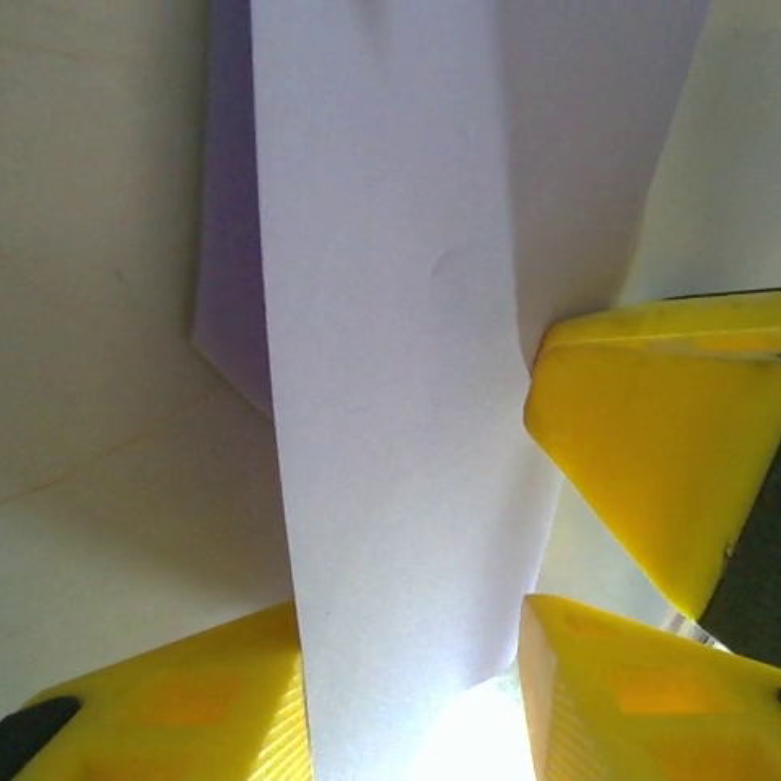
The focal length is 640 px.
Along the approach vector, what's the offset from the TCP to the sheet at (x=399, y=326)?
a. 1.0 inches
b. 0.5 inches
a
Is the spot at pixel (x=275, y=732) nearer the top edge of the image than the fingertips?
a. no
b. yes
a
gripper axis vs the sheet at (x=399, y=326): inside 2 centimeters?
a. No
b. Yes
a
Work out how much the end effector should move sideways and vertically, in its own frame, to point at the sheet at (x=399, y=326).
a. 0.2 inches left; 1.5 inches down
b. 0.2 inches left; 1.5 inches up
b
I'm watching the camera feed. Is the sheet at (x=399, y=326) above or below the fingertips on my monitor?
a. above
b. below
a
